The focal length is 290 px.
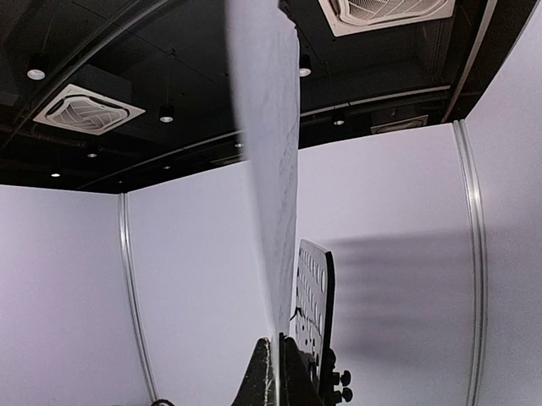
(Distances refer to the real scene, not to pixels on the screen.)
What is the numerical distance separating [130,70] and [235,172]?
2455 mm

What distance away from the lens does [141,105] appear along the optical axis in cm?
309.6

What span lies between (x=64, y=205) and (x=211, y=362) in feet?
2.496

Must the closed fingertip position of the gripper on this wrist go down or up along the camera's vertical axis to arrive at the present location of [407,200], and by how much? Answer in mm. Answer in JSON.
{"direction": "up", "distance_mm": 55}

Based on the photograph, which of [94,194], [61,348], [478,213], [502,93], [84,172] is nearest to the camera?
[502,93]

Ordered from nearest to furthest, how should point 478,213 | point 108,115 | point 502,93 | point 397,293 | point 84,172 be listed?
point 502,93
point 478,213
point 397,293
point 108,115
point 84,172

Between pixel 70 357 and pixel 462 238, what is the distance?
126.3cm

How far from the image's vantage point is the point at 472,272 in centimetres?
58.6

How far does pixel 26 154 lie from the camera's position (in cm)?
302.3

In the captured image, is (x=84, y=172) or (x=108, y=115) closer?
(x=108, y=115)

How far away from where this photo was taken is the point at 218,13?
2.118 m

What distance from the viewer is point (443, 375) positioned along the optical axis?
586 mm

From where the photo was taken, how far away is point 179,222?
960 millimetres

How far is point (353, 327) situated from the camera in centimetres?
70.3

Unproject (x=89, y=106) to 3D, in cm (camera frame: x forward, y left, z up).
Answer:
(232.1, 178.6, 91.9)

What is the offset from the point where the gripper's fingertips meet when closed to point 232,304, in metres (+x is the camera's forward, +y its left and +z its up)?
(0.767, 0.127, -0.269)

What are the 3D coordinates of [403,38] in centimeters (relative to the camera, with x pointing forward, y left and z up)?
(255.6, -141.0, 175.7)

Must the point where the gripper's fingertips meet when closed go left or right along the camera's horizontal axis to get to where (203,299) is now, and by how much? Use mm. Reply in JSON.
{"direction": "left", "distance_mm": 231}

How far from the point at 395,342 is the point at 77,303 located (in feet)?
3.384

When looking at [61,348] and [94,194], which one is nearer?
[61,348]

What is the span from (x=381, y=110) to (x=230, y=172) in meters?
3.320

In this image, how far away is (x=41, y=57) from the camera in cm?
144.5

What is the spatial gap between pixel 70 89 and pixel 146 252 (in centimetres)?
194.4

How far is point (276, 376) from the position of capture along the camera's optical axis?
7.1cm

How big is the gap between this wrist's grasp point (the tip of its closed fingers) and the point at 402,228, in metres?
0.659

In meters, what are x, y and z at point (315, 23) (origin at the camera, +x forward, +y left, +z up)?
(2.313, -0.396, 1.652)

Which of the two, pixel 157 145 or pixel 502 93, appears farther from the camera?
pixel 157 145
